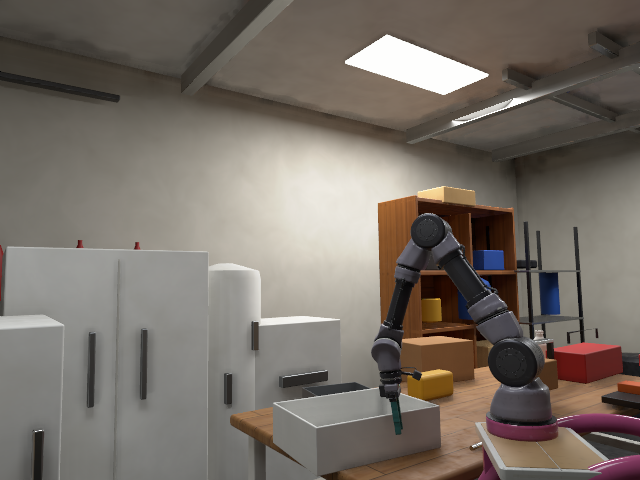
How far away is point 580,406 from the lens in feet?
6.862

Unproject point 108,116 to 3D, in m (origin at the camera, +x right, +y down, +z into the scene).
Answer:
(-1.675, -0.978, 3.726)

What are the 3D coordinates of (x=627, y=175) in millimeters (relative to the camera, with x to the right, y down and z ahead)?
(3723, -781, 5697)

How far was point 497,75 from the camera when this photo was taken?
413.1 centimetres

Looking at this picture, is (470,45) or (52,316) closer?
(52,316)

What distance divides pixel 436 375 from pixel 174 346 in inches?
53.23

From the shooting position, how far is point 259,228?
4.417m

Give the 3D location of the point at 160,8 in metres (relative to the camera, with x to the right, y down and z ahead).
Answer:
(-1.033, -1.500, 3.048)

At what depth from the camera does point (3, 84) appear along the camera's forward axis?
10.950ft

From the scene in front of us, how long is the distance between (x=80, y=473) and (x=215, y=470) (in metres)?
0.821

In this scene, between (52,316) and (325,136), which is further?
(325,136)

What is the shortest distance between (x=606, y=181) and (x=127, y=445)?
603.0cm

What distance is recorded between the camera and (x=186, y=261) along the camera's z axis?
8.415 ft

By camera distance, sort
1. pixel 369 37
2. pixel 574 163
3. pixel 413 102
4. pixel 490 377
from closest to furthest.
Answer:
pixel 490 377 < pixel 369 37 < pixel 413 102 < pixel 574 163

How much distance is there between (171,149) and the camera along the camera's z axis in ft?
13.110

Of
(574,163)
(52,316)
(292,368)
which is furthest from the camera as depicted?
(574,163)

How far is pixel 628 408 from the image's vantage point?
2.072 metres

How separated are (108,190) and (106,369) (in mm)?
1827

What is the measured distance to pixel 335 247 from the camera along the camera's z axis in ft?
16.114

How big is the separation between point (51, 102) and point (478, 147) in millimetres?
5050

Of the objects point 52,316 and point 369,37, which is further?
point 369,37

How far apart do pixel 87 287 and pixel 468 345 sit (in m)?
2.053

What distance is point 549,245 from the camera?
21.193 ft
